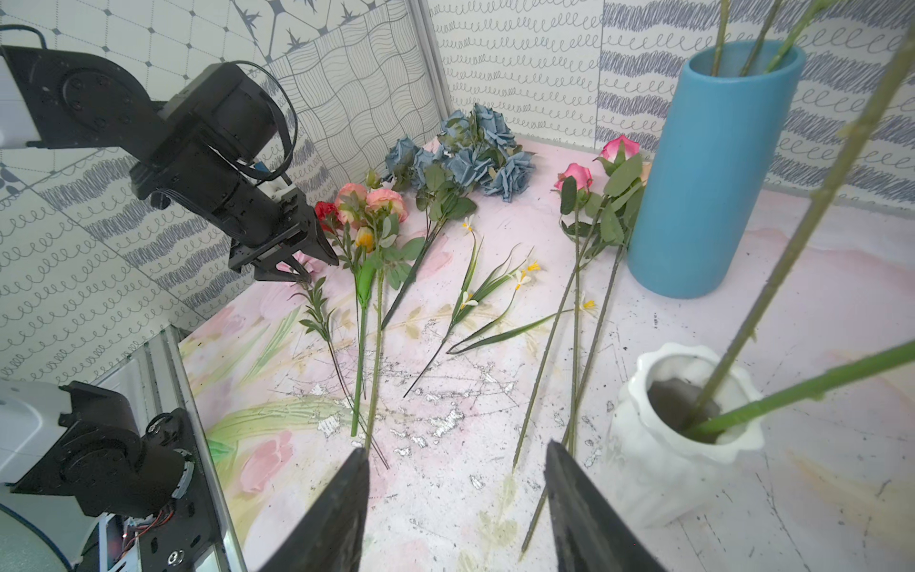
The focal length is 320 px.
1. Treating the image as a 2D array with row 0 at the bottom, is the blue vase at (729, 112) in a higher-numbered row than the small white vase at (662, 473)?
yes
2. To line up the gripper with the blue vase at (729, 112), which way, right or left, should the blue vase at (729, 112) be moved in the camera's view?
left
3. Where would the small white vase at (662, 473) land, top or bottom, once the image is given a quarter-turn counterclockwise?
top
